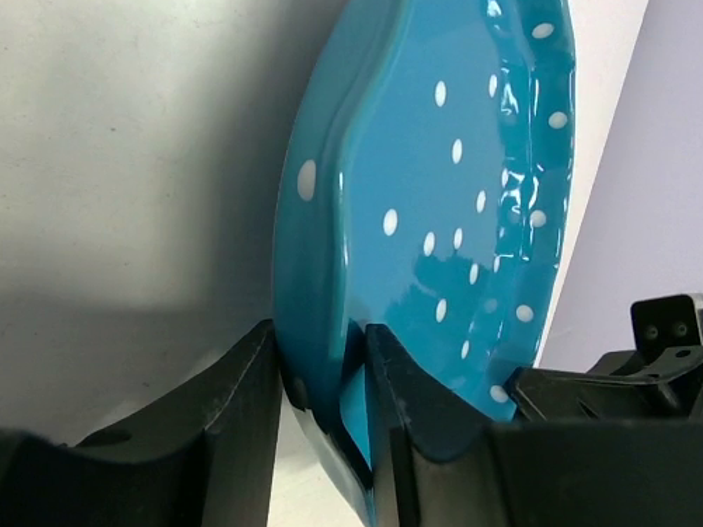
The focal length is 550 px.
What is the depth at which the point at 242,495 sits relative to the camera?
0.302ft

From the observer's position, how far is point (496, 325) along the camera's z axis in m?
0.251

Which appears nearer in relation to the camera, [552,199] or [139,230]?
[139,230]

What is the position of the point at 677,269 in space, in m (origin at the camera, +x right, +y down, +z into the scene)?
(0.385, 0.008, 0.647)

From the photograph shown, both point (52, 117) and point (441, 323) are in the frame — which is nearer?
point (52, 117)

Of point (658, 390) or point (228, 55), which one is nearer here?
point (228, 55)

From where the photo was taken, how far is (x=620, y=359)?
30.8 centimetres

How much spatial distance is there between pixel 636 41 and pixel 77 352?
77.4cm

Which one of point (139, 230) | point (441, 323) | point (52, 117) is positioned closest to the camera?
point (52, 117)

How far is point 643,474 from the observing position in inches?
1.27

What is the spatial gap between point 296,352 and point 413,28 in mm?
98

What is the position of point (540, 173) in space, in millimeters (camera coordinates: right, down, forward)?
(85, -41, 248)

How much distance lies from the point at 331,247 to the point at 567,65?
6.38 inches

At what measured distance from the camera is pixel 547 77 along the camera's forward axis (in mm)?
225

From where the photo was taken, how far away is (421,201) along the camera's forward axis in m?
0.187

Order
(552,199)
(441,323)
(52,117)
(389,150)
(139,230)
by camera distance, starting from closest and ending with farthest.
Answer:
(52,117), (139,230), (389,150), (441,323), (552,199)

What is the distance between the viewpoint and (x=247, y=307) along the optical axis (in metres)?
0.155

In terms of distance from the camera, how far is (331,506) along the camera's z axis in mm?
243

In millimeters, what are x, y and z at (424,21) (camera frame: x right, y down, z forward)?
(21, -71, 161)

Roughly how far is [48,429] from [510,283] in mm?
199

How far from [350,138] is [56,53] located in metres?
0.054

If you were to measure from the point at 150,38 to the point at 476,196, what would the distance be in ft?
0.487

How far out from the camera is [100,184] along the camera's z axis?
0.346 feet
